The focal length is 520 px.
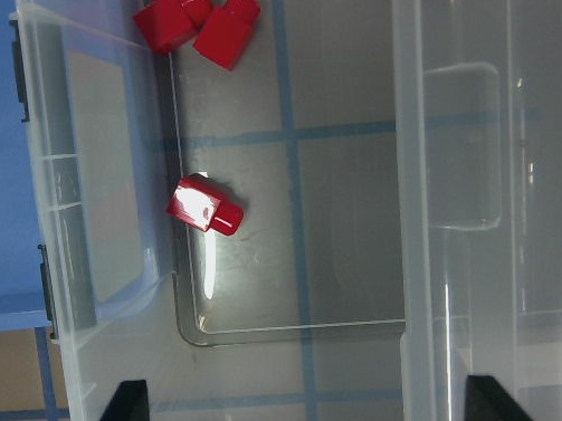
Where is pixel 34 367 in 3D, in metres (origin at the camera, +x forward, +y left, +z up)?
(0.465, 0.224, -0.143)

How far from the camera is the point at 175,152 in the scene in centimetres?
43.4

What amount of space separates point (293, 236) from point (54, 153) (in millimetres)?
221

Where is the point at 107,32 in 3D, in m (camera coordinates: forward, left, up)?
(0.341, 0.116, 0.119)

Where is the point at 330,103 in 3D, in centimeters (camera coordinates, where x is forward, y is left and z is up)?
(42.5, -4.0, 8.8)

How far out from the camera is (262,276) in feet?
1.468

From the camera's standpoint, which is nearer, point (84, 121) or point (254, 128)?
point (84, 121)

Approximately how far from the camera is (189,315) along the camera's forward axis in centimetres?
45.5

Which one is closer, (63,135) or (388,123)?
(63,135)

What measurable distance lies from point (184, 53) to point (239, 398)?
303mm

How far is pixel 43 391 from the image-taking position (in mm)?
469

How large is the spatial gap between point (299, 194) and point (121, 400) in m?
0.317

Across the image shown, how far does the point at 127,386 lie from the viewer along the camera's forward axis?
0.456 ft

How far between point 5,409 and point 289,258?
0.985 ft

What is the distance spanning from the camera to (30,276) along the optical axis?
451 millimetres

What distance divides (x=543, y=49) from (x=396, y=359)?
0.279 m

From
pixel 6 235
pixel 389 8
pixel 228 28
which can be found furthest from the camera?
pixel 6 235

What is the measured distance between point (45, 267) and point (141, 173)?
0.119 meters

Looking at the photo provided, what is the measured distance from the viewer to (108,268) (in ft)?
1.063

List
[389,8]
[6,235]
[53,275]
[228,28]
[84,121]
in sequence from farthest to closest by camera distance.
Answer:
[6,235], [389,8], [228,28], [84,121], [53,275]

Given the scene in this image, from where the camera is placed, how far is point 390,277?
446mm

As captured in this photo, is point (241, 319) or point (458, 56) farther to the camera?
point (241, 319)

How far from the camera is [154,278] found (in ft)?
1.320
